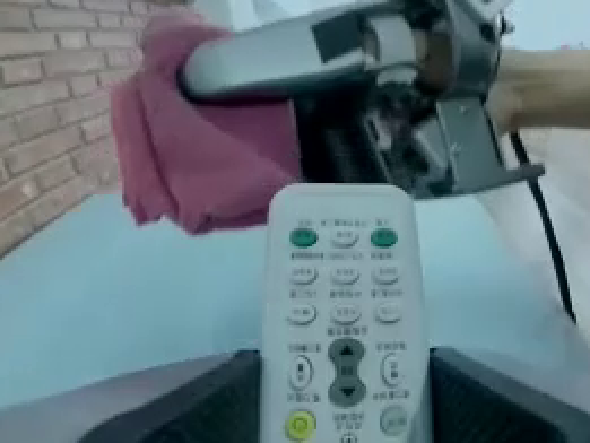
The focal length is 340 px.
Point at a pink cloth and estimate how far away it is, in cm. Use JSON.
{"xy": [206, 168], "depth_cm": 11.4}
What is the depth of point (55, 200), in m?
0.607
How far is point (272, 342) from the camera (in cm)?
8.7
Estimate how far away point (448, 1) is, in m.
0.138
